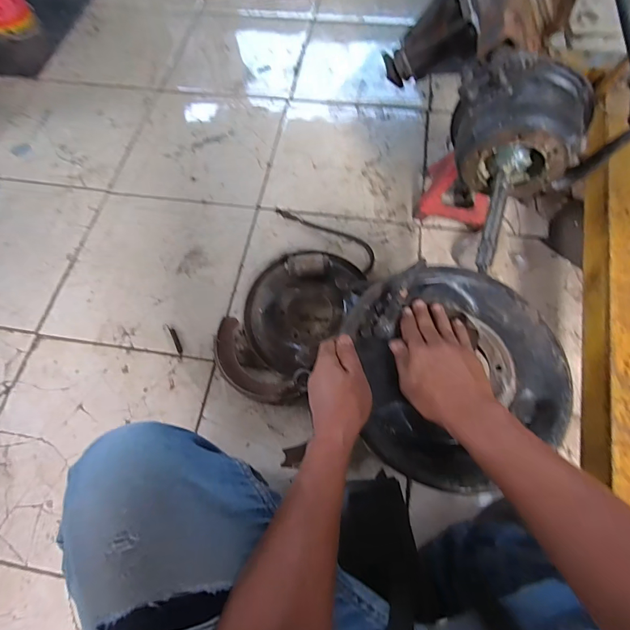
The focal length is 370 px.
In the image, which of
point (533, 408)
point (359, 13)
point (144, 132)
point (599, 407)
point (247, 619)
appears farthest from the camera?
point (359, 13)

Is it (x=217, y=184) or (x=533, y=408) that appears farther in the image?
(x=217, y=184)

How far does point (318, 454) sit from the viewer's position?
0.356m

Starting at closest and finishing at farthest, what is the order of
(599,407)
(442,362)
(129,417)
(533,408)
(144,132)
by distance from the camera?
1. (442,362)
2. (533,408)
3. (599,407)
4. (129,417)
5. (144,132)

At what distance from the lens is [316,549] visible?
309 mm

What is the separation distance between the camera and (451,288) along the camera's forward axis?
1.649ft

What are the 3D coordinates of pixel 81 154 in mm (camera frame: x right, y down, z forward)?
(-647, -443, 1036)

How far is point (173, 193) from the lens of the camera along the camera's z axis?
96.8 centimetres

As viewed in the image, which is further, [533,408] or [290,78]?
[290,78]

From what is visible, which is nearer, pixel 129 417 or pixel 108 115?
pixel 129 417

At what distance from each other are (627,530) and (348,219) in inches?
30.54

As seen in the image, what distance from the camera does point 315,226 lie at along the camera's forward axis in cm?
91.2

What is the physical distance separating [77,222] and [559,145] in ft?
3.351

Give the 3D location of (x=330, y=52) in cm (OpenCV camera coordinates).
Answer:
(4.7, -81.6, 116.6)

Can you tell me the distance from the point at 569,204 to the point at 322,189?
23.73 inches

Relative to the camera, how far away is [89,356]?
79.3cm

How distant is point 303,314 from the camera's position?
2.686 ft

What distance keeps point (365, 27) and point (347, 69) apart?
0.671ft

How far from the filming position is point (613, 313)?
621 mm

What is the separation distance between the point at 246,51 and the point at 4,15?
2.532 ft

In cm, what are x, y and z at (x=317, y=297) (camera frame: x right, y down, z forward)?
(0.6, -3.9, 84.3)

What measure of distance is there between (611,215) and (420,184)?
1.342 ft

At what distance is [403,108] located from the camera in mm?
1064
